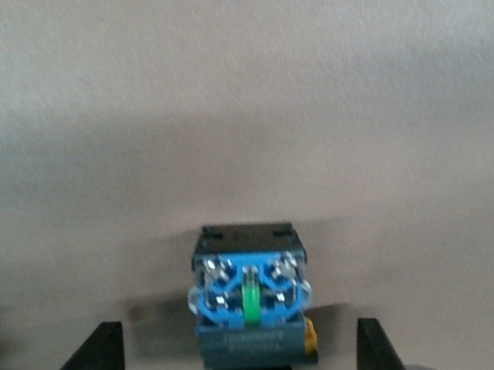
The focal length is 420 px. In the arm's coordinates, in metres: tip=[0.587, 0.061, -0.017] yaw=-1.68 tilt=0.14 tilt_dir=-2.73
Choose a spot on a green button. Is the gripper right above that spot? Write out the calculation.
Green button: at (249, 313)
Where the gripper would land: (242, 331)
Offset right in the image ≈ 0.003 m
Offset up in the image ≈ 0.026 m
Image right, in the arm's axes = (cos(yaw), sin(yaw)) = (cos(-1.68), sin(-1.68)) = (-0.109, -0.994)
Image up, in the arm's axes = (-sin(yaw), cos(yaw)) = (0.994, -0.109)
Move = offset right · image right + offset up · image up = 0.003 · (-0.109, -0.994) + 0.026 · (0.994, -0.109) = (0.026, -0.006) m
Goal = tip + move = (0.587, 0.061) + (0.026, -0.006) = (0.613, 0.055) m
Length of the move = √(0.026² + (-0.006)²) = 0.027 m
Lined up (within 0.02 m)? 0.027 ≥ 0.02, so no
